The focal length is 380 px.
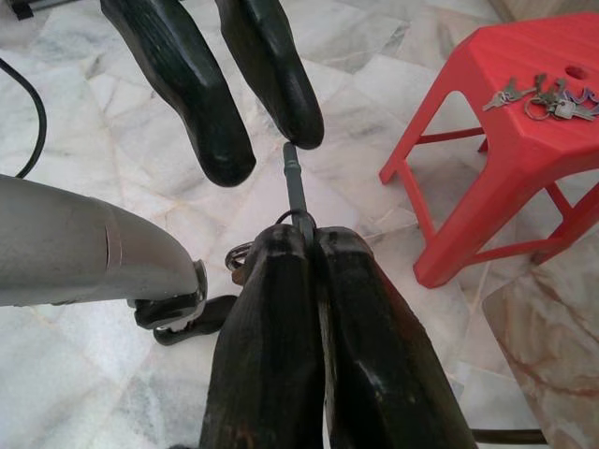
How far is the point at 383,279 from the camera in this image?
73 millimetres

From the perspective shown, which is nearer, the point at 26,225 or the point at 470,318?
the point at 26,225

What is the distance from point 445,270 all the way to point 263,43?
0.765 metres

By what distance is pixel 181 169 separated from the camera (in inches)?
39.95

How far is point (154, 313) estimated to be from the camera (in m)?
0.450

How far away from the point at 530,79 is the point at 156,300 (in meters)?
0.611

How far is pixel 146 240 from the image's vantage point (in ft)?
1.200

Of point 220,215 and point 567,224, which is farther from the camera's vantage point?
point 220,215

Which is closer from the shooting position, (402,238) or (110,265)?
(110,265)

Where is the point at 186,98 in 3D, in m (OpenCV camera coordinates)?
(-0.032, -0.034, 0.107)

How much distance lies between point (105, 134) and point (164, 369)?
2.268 feet

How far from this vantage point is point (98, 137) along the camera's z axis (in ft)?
3.514

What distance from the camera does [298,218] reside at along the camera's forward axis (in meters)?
0.100

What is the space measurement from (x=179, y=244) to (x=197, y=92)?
352mm

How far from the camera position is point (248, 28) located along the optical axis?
0.117 m

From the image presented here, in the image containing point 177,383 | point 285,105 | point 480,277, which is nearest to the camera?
point 285,105

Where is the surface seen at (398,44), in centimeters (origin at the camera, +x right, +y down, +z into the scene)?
(32.3, -57.0, 121.9)

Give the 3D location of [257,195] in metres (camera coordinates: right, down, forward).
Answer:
(-0.105, -0.064, 0.971)

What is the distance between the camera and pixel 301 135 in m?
0.122

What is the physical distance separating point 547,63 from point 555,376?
45.7 centimetres

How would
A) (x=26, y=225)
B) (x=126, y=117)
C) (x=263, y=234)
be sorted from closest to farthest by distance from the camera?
(x=263, y=234) < (x=26, y=225) < (x=126, y=117)

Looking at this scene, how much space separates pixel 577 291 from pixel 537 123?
24.0cm

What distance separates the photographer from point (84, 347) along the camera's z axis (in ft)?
2.573
